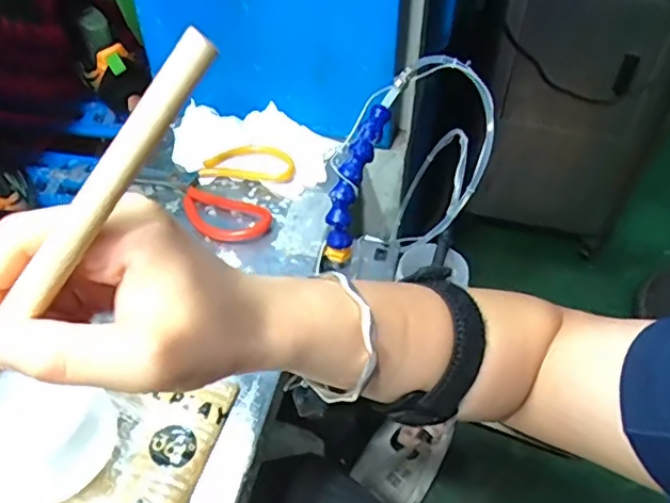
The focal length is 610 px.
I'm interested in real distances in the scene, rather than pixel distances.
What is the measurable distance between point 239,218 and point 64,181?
9.50 inches

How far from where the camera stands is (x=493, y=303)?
32.0 centimetres

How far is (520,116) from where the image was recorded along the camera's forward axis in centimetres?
150.1

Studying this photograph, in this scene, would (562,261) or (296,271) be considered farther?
(562,261)

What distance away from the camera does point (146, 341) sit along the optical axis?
194mm

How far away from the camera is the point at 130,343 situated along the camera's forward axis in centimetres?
19.3

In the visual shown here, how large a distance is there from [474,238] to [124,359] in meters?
1.655

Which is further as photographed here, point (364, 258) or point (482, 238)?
point (482, 238)

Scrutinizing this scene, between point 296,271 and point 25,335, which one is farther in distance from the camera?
point 296,271

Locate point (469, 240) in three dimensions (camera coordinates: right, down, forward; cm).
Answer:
(39.3, -3.3, 177.9)

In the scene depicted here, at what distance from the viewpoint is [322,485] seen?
0.583m

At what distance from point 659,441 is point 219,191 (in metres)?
0.506

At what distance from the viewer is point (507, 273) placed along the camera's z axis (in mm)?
1828

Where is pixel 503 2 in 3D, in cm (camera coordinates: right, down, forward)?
(37.1, -55.0, 134.8)

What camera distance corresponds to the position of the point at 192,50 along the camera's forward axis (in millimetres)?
169

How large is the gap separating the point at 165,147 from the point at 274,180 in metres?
0.143

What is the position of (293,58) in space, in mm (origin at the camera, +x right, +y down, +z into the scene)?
(-45, -210, 661)

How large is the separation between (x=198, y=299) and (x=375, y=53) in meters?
0.483

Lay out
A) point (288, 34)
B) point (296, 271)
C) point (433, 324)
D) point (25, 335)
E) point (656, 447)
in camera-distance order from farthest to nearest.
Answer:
point (288, 34)
point (296, 271)
point (433, 324)
point (656, 447)
point (25, 335)

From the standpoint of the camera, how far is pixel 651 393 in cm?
25.6

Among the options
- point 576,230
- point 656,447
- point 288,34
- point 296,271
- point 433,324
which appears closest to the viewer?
point 656,447

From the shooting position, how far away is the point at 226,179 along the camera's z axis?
0.666 m

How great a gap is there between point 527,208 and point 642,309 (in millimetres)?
394
